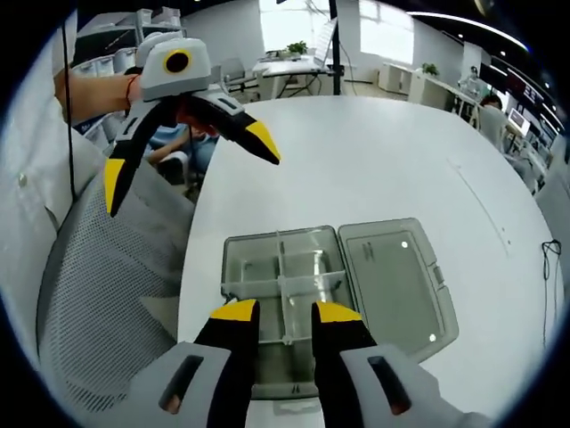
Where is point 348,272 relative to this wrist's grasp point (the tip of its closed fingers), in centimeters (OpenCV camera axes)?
(5.5, -1.1, 4.0)

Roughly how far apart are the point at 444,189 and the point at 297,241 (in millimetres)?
319

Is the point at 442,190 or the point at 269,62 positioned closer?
the point at 442,190

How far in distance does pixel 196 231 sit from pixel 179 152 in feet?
2.44

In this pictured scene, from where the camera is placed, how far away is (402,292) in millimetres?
159

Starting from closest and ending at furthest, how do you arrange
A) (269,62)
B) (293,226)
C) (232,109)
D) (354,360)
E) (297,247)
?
(354,360), (232,109), (297,247), (293,226), (269,62)

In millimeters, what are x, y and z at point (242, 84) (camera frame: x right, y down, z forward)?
(-847, -2643, 2970)

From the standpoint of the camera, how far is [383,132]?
1.328 feet

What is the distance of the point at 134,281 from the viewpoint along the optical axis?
0.570 ft

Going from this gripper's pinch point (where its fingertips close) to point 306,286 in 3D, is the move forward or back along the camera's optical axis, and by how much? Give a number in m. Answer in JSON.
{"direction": "forward", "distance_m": 0.055}

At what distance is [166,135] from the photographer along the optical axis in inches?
31.83

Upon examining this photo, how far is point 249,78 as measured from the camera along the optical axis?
269.8cm

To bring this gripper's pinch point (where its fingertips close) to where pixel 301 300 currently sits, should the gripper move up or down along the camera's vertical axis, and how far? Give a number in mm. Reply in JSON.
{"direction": "down", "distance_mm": 28}

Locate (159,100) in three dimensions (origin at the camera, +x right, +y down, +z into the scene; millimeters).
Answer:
(-147, -138, 151)

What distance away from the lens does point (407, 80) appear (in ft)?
9.11

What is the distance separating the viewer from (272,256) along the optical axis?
0.22 meters

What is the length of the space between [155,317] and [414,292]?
1.020 feet

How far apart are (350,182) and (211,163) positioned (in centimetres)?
28.5

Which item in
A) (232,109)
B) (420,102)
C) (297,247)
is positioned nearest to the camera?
(232,109)

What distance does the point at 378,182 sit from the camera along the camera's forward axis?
0.957 feet

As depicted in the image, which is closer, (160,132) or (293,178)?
(293,178)

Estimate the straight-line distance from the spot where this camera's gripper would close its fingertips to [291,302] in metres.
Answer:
0.07

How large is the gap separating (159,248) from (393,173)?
1.342ft

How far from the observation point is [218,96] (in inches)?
6.72

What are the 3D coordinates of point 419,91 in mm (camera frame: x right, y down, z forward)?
(2490, -2350, 2211)

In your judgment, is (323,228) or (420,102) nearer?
(323,228)

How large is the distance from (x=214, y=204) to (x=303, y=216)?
0.15 metres
